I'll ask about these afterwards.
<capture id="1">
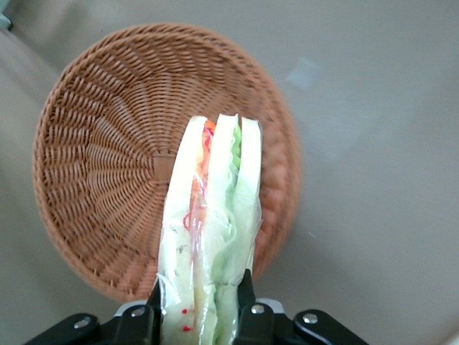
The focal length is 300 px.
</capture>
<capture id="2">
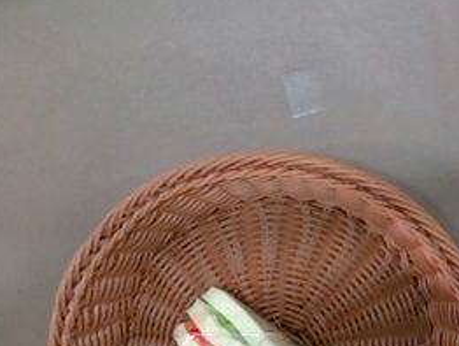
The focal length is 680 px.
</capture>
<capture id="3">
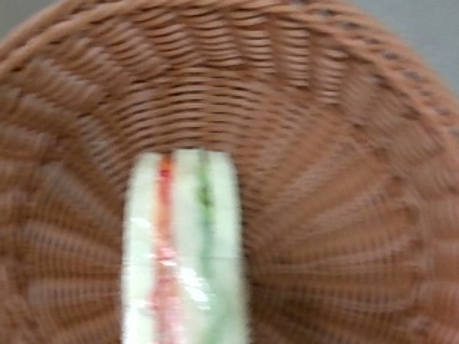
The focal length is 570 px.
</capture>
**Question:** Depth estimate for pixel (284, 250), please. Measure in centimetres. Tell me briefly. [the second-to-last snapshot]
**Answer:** 47.3 cm or so.

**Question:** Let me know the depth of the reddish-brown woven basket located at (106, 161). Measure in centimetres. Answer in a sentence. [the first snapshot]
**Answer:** It's roughly 35.1 cm from the lens.

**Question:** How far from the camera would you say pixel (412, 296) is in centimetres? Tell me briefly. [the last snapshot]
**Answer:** Close to 28.1 cm.

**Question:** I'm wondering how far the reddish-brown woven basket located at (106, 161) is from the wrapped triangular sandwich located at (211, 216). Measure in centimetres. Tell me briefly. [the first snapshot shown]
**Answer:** Roughly 24.9 cm in a straight line.

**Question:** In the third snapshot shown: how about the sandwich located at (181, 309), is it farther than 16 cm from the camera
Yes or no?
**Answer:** Yes

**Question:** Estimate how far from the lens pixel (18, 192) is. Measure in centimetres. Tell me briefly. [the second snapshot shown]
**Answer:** Around 51.8 cm.

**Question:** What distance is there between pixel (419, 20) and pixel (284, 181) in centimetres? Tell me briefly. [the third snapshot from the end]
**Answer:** About 21.2 cm, straight-line.

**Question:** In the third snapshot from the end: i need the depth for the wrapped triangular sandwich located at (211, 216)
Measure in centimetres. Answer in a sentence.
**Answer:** It's 14.4 cm away.

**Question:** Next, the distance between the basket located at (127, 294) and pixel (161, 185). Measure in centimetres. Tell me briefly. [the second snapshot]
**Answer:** Estimated: 9.4 cm.

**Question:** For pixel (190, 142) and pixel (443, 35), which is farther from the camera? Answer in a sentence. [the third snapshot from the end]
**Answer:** I think pixel (443, 35).

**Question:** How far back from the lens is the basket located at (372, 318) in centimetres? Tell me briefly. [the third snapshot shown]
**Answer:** Around 28.9 cm.

